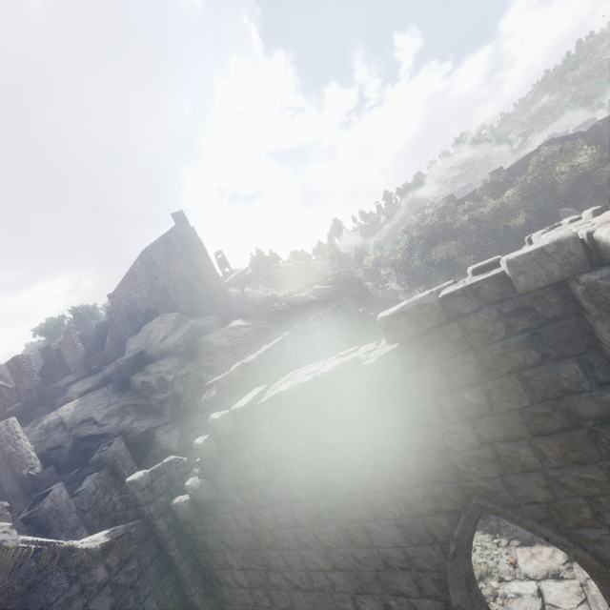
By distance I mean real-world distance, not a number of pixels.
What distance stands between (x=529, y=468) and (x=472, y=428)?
2.50 ft

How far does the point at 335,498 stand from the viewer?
503 centimetres

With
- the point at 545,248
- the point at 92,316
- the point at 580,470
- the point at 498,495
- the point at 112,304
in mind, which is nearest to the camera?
the point at 545,248

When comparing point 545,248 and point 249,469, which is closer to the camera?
point 545,248

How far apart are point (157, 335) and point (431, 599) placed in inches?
1015

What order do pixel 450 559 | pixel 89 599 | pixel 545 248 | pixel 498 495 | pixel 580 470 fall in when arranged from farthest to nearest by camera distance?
pixel 89 599, pixel 450 559, pixel 498 495, pixel 580 470, pixel 545 248

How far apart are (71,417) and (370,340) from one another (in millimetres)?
22405

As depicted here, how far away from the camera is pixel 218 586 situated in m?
6.74

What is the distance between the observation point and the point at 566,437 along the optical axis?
3.51m

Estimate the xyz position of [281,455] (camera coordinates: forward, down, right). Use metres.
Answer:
(5.27, 2.59, -0.40)

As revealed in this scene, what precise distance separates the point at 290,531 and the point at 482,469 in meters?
3.61

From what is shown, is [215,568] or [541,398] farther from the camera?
[215,568]

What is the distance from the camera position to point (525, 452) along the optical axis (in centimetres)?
372

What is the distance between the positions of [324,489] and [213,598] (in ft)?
15.1

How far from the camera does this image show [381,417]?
172 inches

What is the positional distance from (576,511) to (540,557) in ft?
17.4

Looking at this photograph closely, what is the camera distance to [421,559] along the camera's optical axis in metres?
4.54

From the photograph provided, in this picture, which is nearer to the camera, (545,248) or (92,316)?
(545,248)

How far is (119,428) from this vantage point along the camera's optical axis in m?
20.7

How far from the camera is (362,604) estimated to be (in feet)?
16.9

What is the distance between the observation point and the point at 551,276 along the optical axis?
3.08 meters

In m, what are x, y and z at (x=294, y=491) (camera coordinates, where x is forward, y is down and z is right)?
(5.34, 3.26, -0.18)

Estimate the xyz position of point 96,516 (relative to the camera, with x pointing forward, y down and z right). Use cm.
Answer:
(1499, 1038, -1024)
